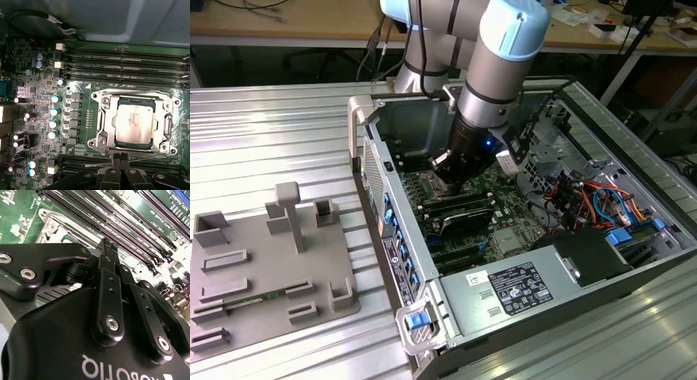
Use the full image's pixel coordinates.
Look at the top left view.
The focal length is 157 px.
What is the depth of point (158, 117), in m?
0.17
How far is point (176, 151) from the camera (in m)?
0.18
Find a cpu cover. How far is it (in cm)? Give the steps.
Location: (105, 119)
Opposite edges: (97, 120), (172, 125)
Size in the image = sqrt((172 - 97)^2 + (125 - 120)^2) = 75 px
Real size: about 8.3 cm
Depth = focal length * real size / size in the image = 157 * 8.3 / 75 = 17.4 cm
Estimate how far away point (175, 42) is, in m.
0.17
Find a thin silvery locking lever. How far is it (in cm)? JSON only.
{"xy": [153, 157], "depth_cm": 17.8}
